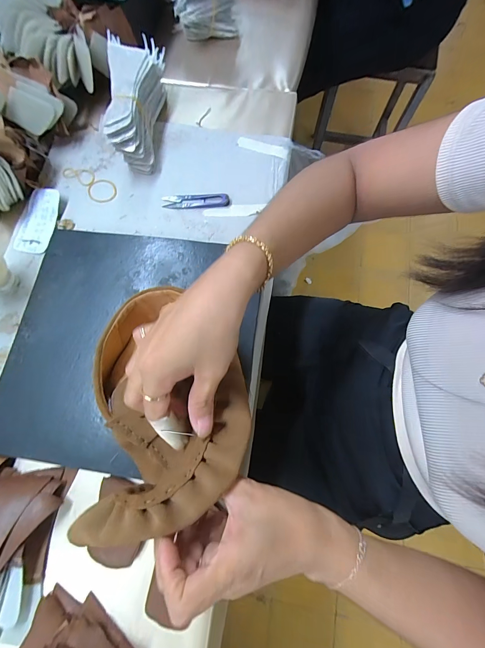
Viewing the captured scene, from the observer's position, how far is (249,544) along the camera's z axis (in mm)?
195

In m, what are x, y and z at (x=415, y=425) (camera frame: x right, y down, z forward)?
(0.196, 0.115, 0.333)

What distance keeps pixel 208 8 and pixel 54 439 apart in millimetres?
727

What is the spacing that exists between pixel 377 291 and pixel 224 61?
1020 mm

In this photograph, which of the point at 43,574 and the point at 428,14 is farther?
the point at 428,14

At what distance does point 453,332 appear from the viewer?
23.7 centimetres

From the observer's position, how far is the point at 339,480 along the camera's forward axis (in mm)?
443

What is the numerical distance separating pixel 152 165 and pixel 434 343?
0.451 metres

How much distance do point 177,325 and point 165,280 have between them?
21.8 cm

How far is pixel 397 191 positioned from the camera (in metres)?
0.271

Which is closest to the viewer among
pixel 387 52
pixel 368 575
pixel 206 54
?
pixel 368 575

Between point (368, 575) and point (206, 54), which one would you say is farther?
point (206, 54)

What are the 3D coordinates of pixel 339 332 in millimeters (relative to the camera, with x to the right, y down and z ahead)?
(153, 13, 464)

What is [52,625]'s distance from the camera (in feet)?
0.990

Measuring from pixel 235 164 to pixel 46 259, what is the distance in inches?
12.44

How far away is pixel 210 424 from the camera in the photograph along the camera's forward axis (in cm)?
22.8

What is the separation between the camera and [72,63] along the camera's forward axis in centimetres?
45.0

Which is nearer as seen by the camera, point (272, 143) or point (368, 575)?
point (368, 575)

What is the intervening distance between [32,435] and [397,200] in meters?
0.470

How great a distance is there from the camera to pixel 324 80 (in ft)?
2.763

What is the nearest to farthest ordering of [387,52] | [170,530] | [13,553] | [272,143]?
[170,530]
[13,553]
[272,143]
[387,52]

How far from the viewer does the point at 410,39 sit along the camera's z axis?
76.8cm

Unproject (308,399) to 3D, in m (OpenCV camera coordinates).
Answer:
(0.112, 0.129, 0.499)
